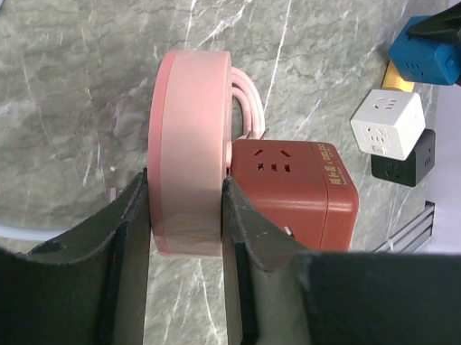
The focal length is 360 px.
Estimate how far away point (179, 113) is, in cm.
13.2
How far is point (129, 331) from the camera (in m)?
0.086
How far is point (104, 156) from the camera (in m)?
0.248
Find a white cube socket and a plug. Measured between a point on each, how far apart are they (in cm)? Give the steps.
White cube socket: at (388, 124), depth ≈ 40.0 cm
Plug: at (408, 172), depth ≈ 45.4 cm
Offset in the image plane ≈ 8.0 cm
Depth offset = 45.4 - 40.0 = 5.4 cm
Total distance = √(offset in the image plane² + depth offset²) = √(8.0² + 5.4²) = 9.7 cm
